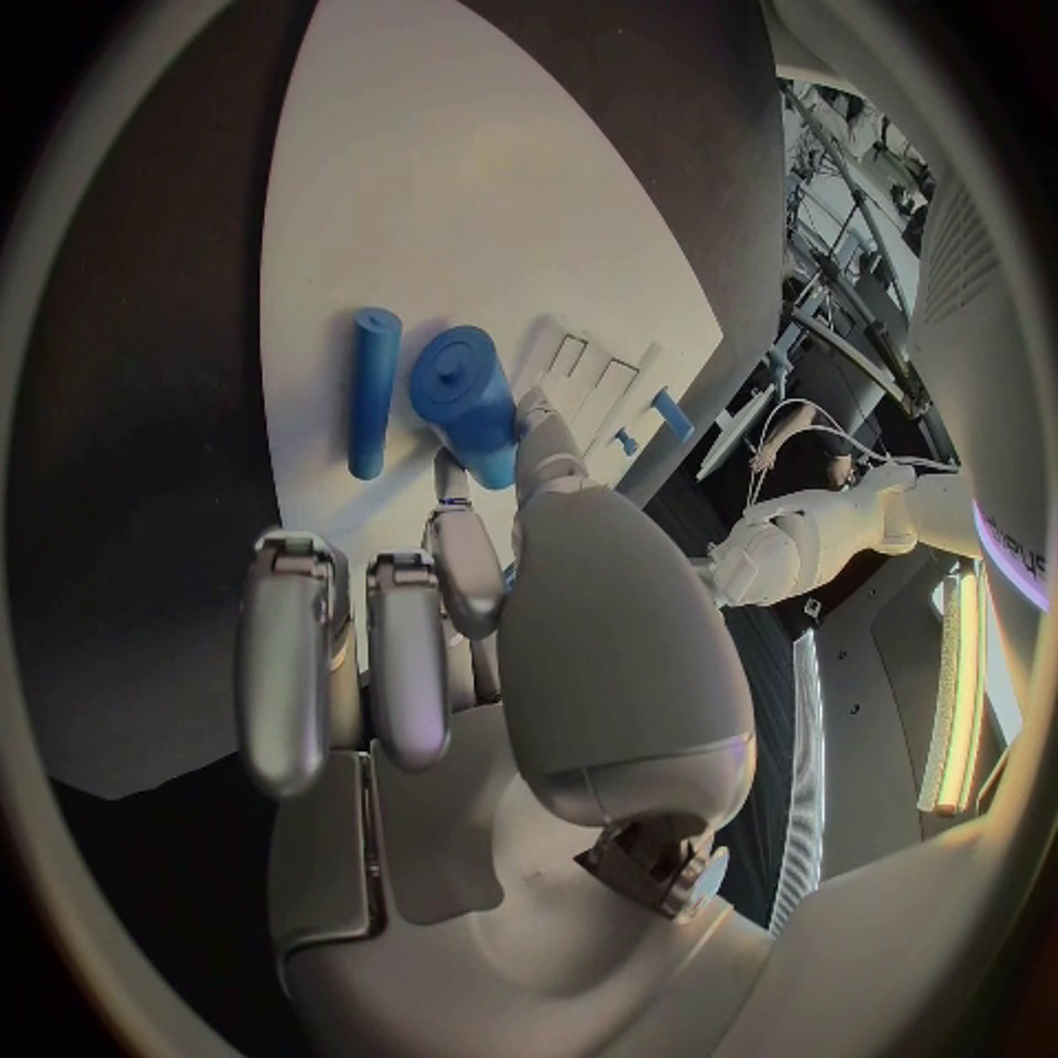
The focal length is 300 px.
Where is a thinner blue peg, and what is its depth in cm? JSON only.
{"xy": [371, 391], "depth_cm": 8.8}
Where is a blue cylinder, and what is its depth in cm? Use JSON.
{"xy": [466, 402], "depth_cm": 9.8}
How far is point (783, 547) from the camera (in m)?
0.285
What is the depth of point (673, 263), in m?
0.143
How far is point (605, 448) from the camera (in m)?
0.267
